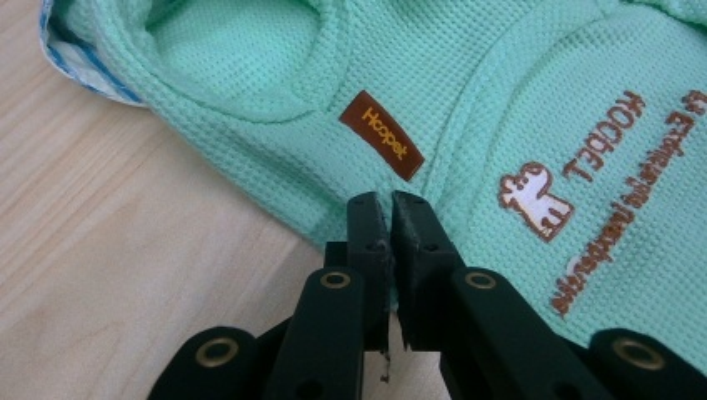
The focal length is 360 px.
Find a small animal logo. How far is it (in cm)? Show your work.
Location: (534, 200)
Opposite edges: (511, 175), (566, 221)
Size in pixels = √((566 − 511)² + (221 − 175)²) = 72 px
Real size ≈ 2.0 cm
Depth = focal length × real size / size in pixels = 360 × 2.0 / 72 = 10.0 cm
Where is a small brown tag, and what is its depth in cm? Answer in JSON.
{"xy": [382, 134], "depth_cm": 10.3}
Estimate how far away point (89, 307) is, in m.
0.107
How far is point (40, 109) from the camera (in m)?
0.125
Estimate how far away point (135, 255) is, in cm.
11.1
